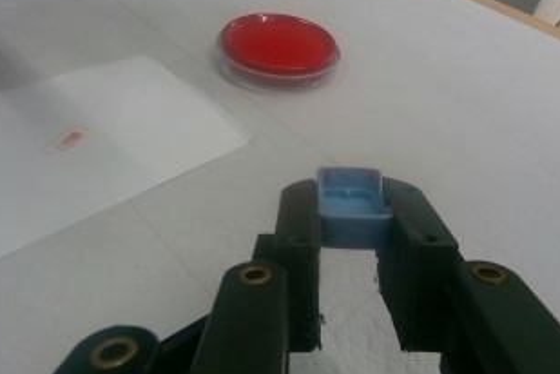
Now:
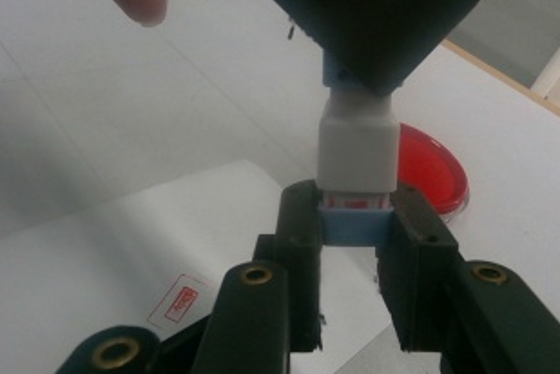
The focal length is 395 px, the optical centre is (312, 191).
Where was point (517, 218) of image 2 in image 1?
[394, 81]
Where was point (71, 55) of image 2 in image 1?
out of view
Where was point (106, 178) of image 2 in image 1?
[23, 73]
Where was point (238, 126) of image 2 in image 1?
[141, 33]
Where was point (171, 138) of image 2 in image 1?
[81, 45]
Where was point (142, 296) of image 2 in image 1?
[40, 137]
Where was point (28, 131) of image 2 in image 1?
out of view
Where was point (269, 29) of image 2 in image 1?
out of view
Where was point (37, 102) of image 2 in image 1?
out of view
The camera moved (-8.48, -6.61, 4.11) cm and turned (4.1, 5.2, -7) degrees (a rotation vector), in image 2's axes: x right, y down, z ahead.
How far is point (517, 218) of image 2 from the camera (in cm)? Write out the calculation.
In image 1: (394, 81)
Lens distortion: small
Corrected for the turn = (394, 81) rotated by (-4.1, -5.2, 7) degrees = (367, 121)
Shift in x = 367 - 517 = -150 px
Pixels from centre = 367 - 312 = 55 px
Depth = (focal length * move right - pixels from centre * move ahead) / shift = (395 * (-8.48) - 55 * 4.11) / (-150) = (-3349.6 - 226.05) / (-150) = -3575.65 / (-150) = 23.8 cm
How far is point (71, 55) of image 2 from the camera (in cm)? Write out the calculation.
In image 1: out of view, so can't triangulate
Depth by eye ~ 22.2 cm
